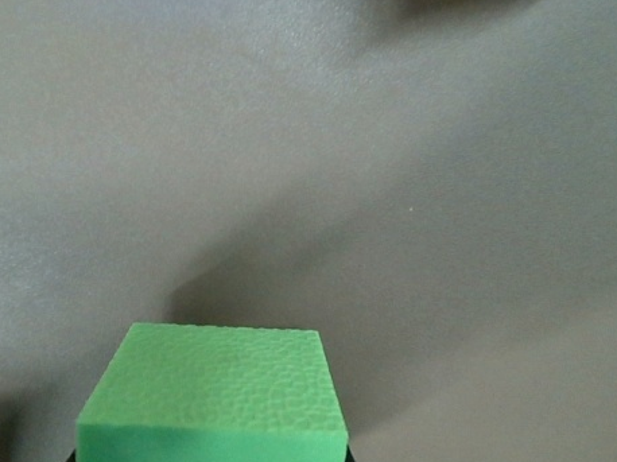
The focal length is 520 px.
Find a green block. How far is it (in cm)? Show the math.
Location: (213, 431)
Endpoints: (77, 444), (345, 444)
Size in pixels = 345 − 77 = 268 px
Real size ≈ 5.6 cm
Distance from the camera = focal length × real size / size in pixels = 520 × 5.6 / 268 = 10.9 cm
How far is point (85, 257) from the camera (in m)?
0.178
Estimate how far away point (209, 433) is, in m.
0.107
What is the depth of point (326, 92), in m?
0.167
